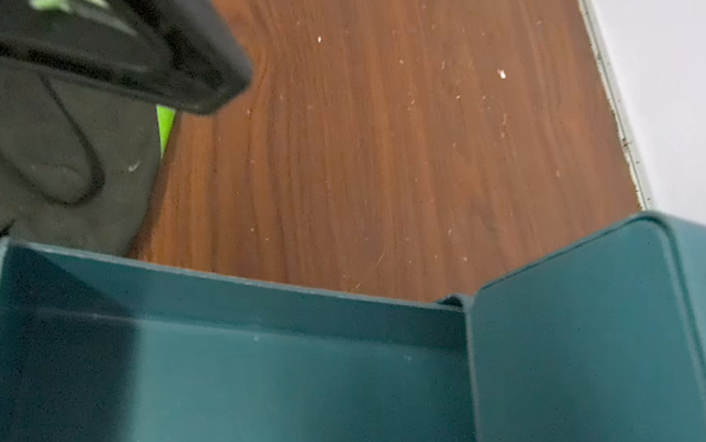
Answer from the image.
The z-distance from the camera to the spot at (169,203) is 32.7 centimeters.
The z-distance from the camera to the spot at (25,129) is 28.2 centimeters.
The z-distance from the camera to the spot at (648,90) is 53.7 centimeters.
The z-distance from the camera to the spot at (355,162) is 41.9 centimeters.
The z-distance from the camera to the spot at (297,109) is 41.0 centimeters.
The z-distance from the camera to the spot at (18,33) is 7.8 centimeters.
